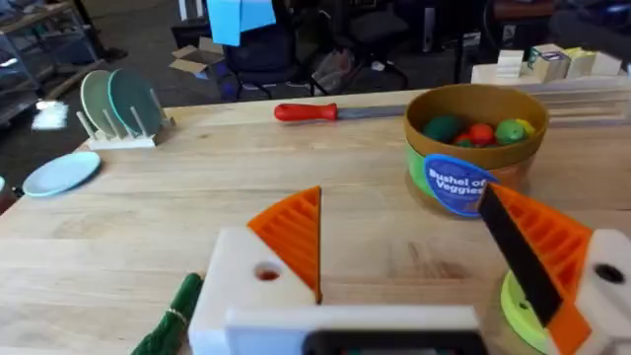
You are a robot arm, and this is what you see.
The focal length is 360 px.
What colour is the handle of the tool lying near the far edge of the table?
Red
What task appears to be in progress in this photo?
The gripper appears to be reaching over a tabletop of assorted objects, although the exact task is not clear.
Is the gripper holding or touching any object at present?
The gripper does not appear to be holding anything, as its jaws are open with only the tabletop between them.
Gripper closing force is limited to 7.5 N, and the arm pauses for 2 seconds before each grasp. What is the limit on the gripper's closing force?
The gripper's closing force is limited to 7.5 N.
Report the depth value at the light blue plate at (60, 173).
59.1 centimetres.
